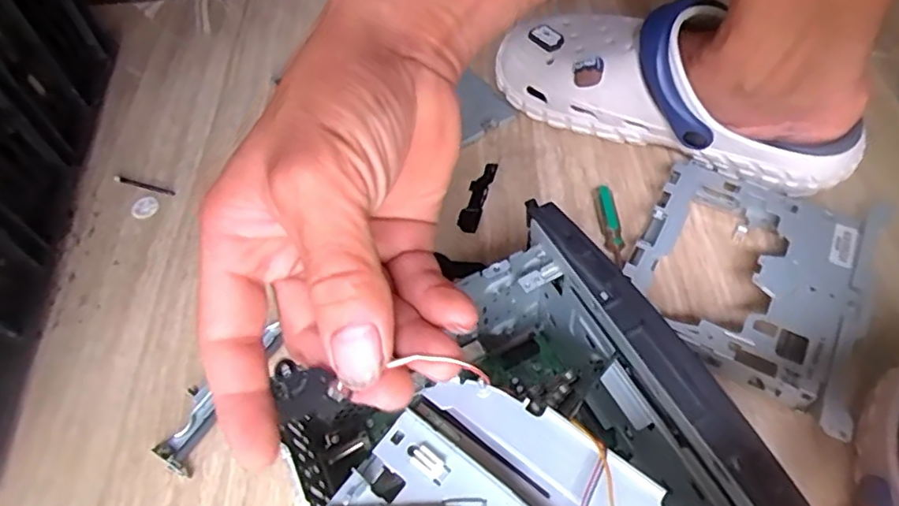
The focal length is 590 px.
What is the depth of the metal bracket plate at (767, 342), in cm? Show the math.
Edges: (623, 267), (869, 321)
Actual size ≈ 16.9 cm
Size in the image = sqrt((869 - 623)^2 + (321 - 267)^2) = 252 px
Depth = focal length * actual size / size in the image = 590 * 16.9 / 252 = 39.6 cm
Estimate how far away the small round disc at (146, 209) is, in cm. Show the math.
Edges: (131, 207), (159, 207)
Actual size ≈ 2.3 cm
Size in the image = 159 - 131 = 28 px
Depth = focal length * actual size / size in the image = 590 * 2.3 / 28 = 48.5 cm
